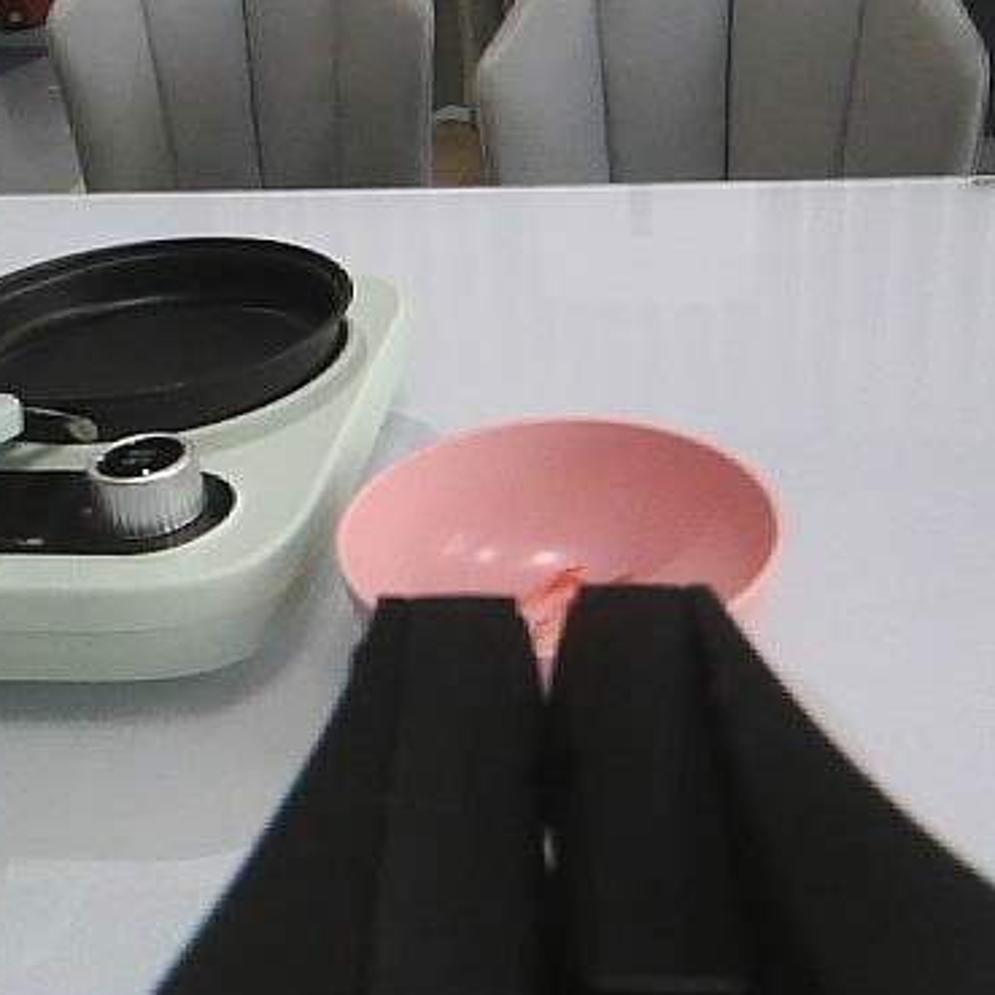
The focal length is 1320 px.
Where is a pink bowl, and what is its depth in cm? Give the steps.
Position in the image: (508, 508)
Endpoints: (344, 572), (771, 496)
Apparent span = √((771 − 344)² + (572 − 496)²) = 434 px
Physical span ≈ 13.3 cm
Distance from the camera = focal length × physical span ÷ apparent span = 1320 × 13.3 ÷ 434 = 40.5 cm
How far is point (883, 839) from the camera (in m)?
0.078
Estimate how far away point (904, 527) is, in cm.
49.5
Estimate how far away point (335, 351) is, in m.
0.511
